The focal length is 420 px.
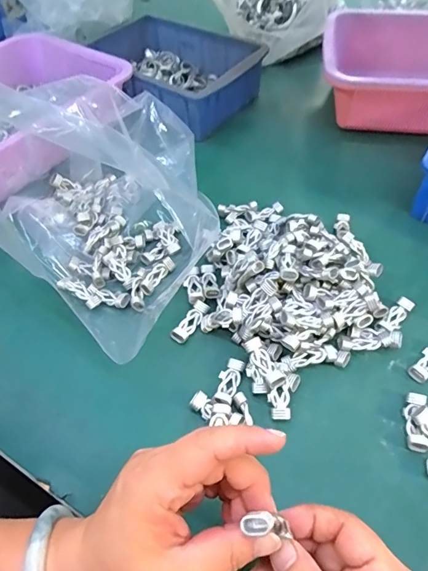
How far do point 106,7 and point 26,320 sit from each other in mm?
513

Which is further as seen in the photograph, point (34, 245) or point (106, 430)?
point (34, 245)

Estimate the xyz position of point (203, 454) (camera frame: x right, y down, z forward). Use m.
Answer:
(-0.005, 0.082, 0.203)

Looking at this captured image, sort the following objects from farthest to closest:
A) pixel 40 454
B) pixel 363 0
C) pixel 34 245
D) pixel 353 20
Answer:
pixel 363 0 > pixel 353 20 > pixel 34 245 > pixel 40 454

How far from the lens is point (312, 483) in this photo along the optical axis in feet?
1.007

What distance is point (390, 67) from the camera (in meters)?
0.713

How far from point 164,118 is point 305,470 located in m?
0.369

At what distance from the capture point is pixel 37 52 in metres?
0.624

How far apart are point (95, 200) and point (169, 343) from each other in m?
0.196

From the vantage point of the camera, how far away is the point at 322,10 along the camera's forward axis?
557mm

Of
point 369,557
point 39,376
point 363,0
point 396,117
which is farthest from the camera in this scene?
point 363,0

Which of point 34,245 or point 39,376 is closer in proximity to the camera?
point 39,376

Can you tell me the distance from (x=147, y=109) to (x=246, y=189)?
151 mm

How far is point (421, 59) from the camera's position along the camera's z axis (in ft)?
2.287

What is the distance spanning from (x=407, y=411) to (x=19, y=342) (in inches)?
13.25

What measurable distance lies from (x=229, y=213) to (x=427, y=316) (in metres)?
0.227

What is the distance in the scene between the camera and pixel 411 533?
283 mm

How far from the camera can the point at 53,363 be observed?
0.369m

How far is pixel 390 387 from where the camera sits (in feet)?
1.137

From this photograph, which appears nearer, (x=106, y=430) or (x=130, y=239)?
(x=106, y=430)

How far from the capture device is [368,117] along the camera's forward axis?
549mm

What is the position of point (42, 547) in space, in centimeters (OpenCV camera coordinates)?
(-9.0, 13.8, 21.9)

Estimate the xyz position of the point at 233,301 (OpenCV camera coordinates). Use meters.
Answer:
(0.018, 0.014, 0.379)
